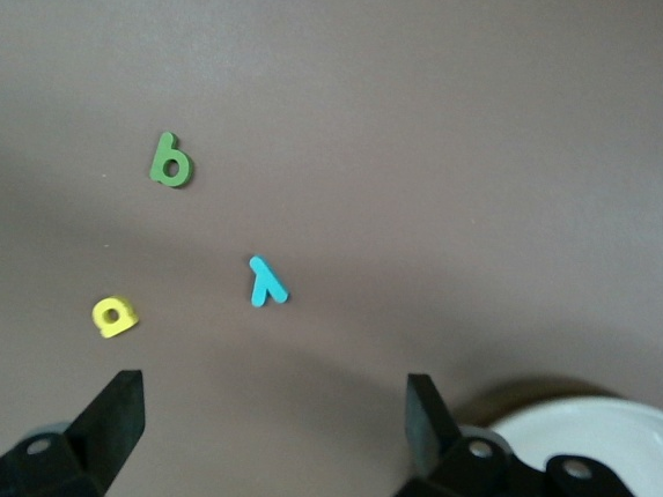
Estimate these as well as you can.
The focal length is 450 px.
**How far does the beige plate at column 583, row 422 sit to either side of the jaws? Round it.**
19 cm right to line up with the beige plate at column 583, row 422.

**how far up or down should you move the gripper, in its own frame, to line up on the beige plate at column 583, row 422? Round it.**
The gripper's vertical error to the beige plate at column 583, row 422, expressed in its own frame, is 9 cm down.

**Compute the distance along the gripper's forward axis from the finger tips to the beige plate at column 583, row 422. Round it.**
Around 12 cm forward.

